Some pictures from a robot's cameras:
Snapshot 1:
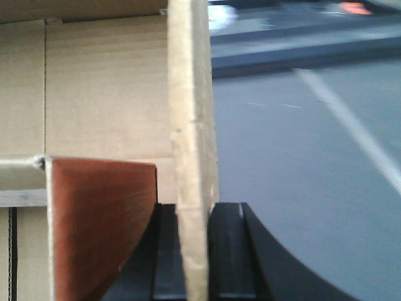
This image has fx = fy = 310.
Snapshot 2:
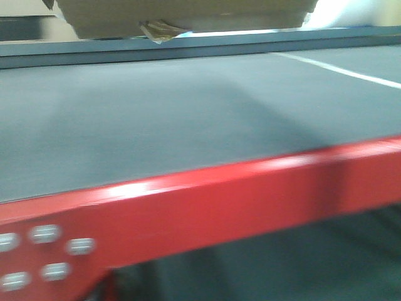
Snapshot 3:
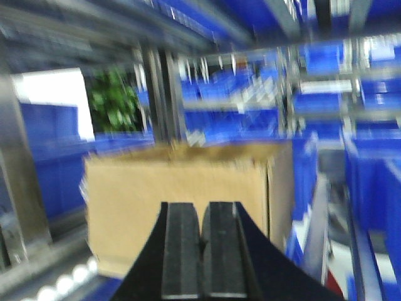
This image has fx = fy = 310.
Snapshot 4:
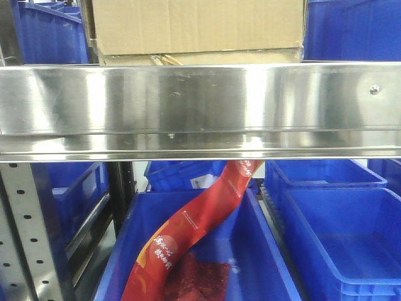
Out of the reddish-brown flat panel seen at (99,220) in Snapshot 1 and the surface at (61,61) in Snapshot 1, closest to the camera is the reddish-brown flat panel seen at (99,220) in Snapshot 1.
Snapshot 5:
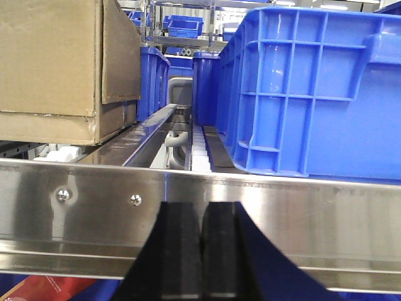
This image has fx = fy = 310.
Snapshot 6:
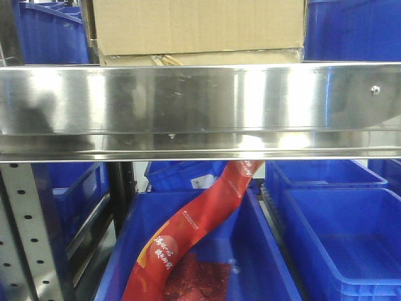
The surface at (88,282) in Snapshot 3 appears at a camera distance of 54 centimeters.
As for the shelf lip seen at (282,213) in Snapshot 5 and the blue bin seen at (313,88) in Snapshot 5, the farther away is the blue bin.
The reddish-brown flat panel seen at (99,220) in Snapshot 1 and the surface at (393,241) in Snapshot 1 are 53 centimeters apart.
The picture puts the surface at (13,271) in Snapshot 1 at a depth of 26 centimeters.
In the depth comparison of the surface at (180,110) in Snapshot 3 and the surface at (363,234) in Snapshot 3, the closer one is the surface at (363,234) in Snapshot 3.
